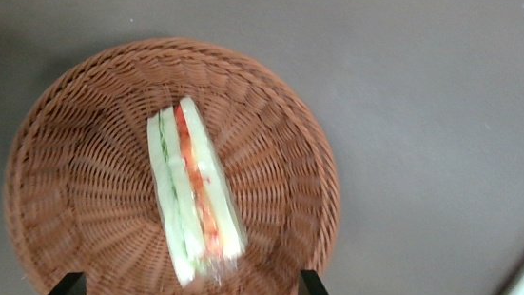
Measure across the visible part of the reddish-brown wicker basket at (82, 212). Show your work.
Physical size: about 28.8 cm
Edges: (5, 195), (337, 195)
Size in pixels = 337 - 5 = 332 px
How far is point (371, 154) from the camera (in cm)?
37.5
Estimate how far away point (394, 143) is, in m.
0.374
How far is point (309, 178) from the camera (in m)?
0.335
